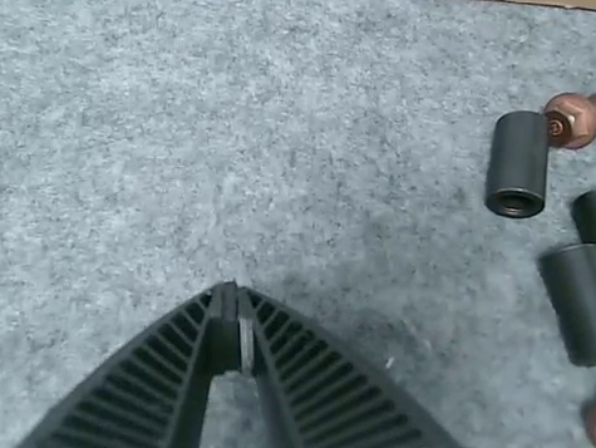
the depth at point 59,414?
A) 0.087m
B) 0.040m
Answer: A
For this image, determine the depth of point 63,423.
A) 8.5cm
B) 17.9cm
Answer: A
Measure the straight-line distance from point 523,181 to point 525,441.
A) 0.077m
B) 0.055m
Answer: A
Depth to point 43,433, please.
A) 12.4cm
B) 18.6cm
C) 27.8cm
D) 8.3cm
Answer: D
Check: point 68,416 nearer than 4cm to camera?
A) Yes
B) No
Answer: B
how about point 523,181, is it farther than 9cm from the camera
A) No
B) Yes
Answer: B
